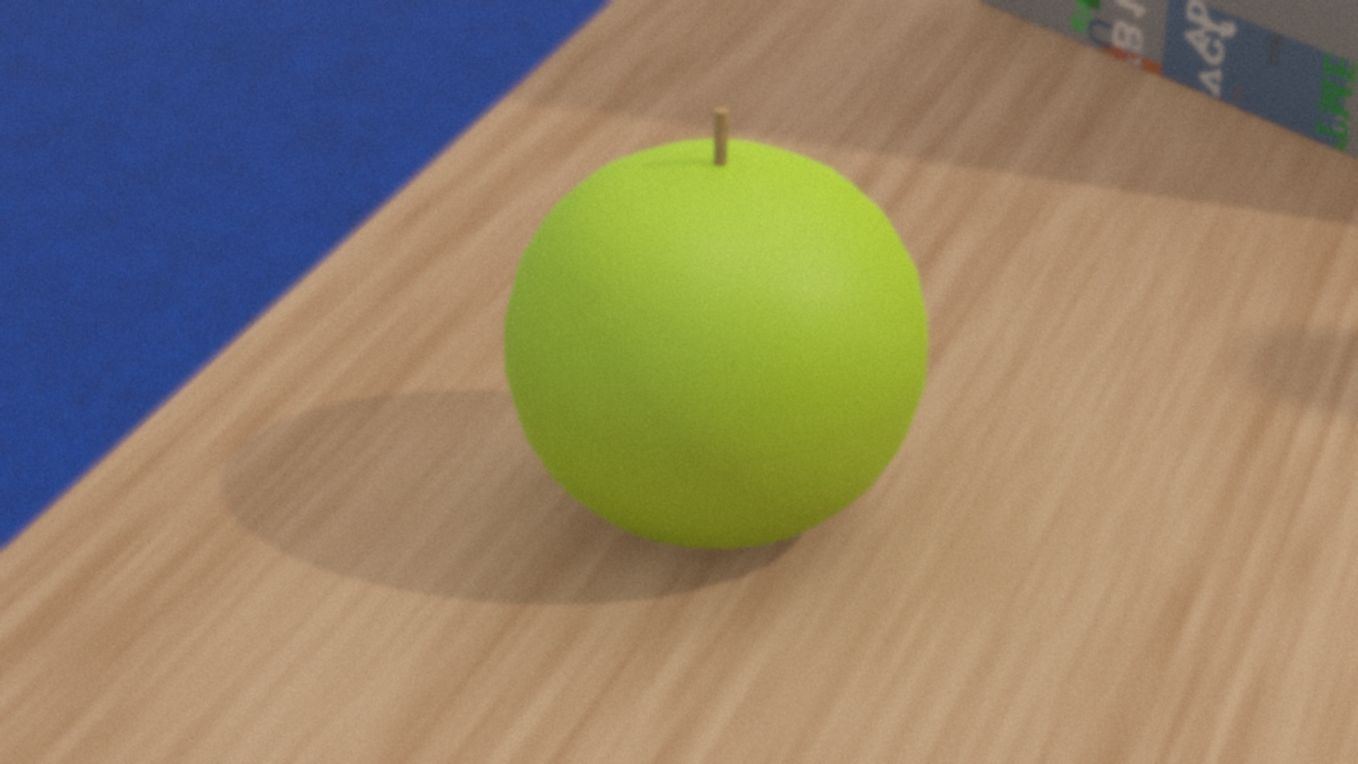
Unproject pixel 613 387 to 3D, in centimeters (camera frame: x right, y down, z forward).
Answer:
(-1.1, 0.1, 51.7)

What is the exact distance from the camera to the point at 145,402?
2.55m

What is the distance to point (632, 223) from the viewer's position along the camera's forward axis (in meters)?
0.52

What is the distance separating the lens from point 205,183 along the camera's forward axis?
2.95 metres

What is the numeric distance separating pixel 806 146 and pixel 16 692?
0.28m

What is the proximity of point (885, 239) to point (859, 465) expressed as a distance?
4.0cm

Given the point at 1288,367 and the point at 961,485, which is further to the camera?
the point at 1288,367

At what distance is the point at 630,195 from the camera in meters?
0.53

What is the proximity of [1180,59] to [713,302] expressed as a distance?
0.28 metres

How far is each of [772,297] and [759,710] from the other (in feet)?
0.23

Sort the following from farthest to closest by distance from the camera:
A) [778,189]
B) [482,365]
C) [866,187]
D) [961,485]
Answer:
[866,187], [482,365], [961,485], [778,189]

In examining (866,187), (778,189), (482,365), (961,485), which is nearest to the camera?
(778,189)

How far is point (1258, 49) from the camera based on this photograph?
28.81 inches

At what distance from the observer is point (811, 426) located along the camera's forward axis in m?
0.52

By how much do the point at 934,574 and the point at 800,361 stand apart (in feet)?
0.19

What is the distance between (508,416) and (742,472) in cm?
9.1

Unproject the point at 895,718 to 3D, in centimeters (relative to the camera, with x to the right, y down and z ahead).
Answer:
(3.6, 5.6, 50.6)

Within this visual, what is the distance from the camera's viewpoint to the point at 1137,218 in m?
0.69

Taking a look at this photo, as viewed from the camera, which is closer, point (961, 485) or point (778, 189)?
point (778, 189)

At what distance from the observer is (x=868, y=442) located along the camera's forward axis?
52.8 centimetres

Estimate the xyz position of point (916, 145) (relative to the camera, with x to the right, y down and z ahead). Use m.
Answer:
(0.056, -0.056, 0.720)

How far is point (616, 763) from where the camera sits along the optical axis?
0.49 metres
